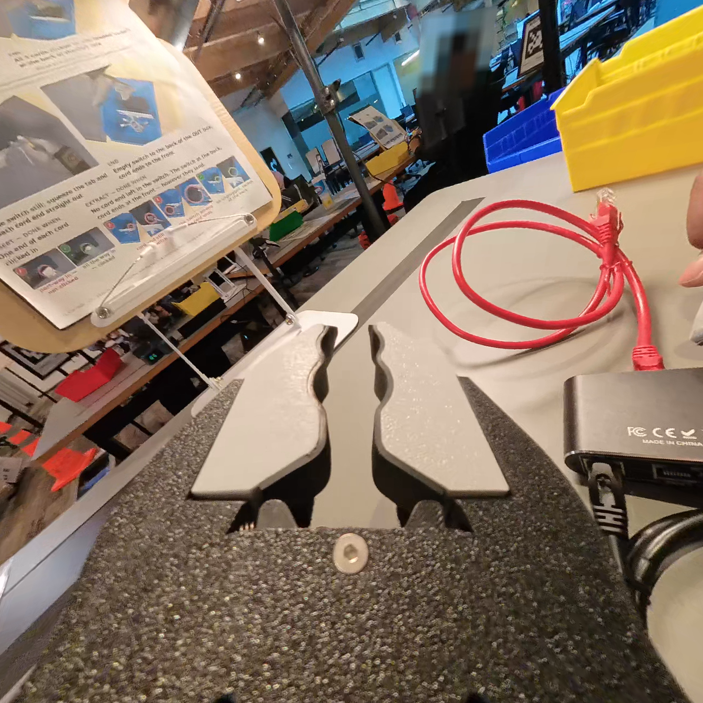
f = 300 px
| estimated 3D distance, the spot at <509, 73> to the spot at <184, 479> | 11.8 ft |
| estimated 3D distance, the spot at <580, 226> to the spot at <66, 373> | 9.4 ft |
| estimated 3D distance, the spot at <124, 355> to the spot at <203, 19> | 17.0 ft |
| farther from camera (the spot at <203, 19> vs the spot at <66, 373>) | The spot at <203, 19> |
